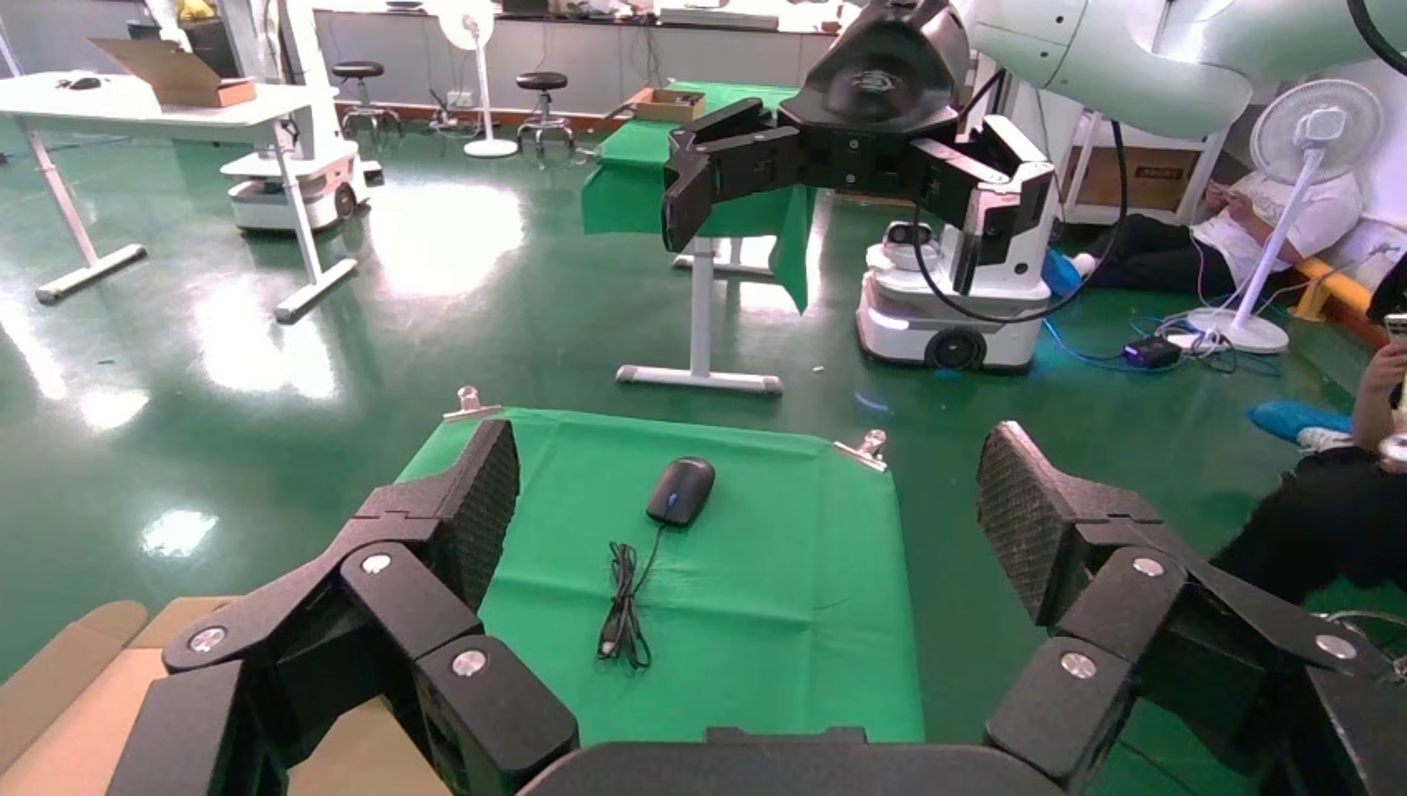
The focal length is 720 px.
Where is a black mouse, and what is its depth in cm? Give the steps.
Position in the image: (681, 488)
Edge pixels: (658, 479), (705, 503)
Size in pixels = √((705 − 658)² + (503 − 479)²) = 53 px
Actual size ≈ 6.0 cm
Depth = focal length × actual size / size in pixels = 720 × 6.0 / 53 = 81.5 cm
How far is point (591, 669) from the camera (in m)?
0.64
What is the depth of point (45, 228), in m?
3.13
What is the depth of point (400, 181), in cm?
388.4
